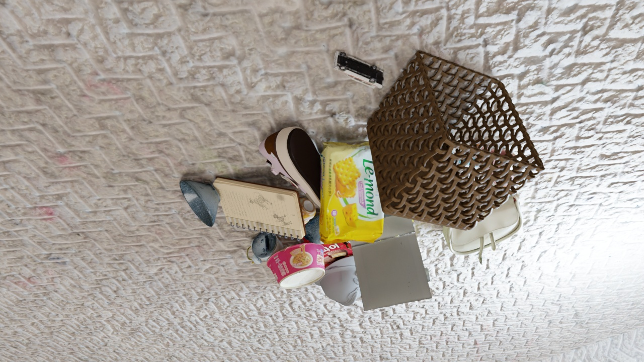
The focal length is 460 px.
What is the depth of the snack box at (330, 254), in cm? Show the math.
Opposite edges: (303, 242), (351, 247)
Real size parallel to the image plane ≈ 15.1 cm
Apparent size = sqrt((351 - 303)^2 + (247 - 242)^2) = 48 px
Distance from the camera = focal length * real size / apparent size = 460 * 15.1 / 48 = 144.7 cm
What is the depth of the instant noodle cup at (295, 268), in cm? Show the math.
Opposite edges: (267, 265), (324, 265)
Real size parallel to the image plane ≈ 16.9 cm
Apparent size = 324 - 267 = 57 px
Distance from the camera = focal length * real size / apparent size = 460 * 16.9 / 57 = 136.4 cm
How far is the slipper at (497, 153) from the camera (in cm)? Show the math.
Opposite edges: (482, 141), (509, 194)
Real size parallel to the image plane ≈ 14.5 cm
Apparent size = sqrt((509 - 482)^2 + (194 - 141)^2) = 59 px
Distance from the camera = focal length * real size / apparent size = 460 * 14.5 / 59 = 113.1 cm
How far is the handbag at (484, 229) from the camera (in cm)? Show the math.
Opposite edges: (450, 250), (521, 218)
Real size parallel to the image plane ≈ 22.3 cm
Apparent size = sqrt((521 - 450)^2 + (250 - 218)^2) = 78 px
Distance from the camera = focal length * real size / apparent size = 460 * 22.3 / 78 = 131.5 cm
